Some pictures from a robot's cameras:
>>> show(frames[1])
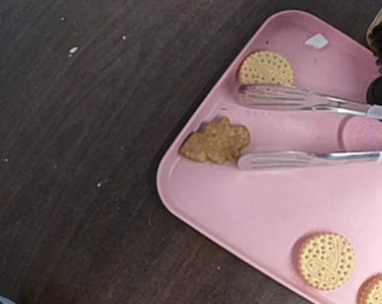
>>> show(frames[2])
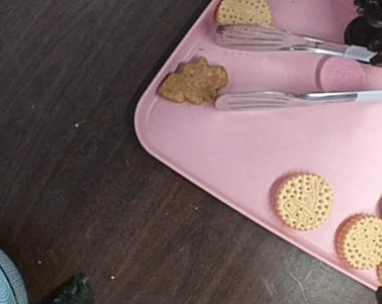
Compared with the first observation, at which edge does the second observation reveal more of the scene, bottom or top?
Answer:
bottom
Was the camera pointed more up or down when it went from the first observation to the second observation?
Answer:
down
